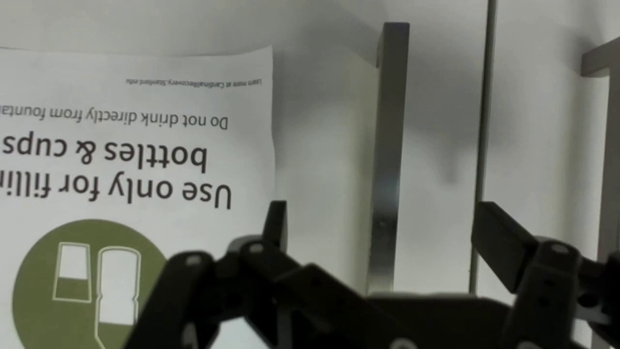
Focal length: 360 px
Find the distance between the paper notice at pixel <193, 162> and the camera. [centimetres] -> 20.0 cm.
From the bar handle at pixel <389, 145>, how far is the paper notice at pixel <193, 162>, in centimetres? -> 10.8 cm.
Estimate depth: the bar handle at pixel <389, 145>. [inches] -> 6.9 in.
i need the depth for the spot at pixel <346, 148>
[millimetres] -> 197 mm.
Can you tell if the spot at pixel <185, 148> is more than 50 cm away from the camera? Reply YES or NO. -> NO.
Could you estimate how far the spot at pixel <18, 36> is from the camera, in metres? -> 0.212 m.
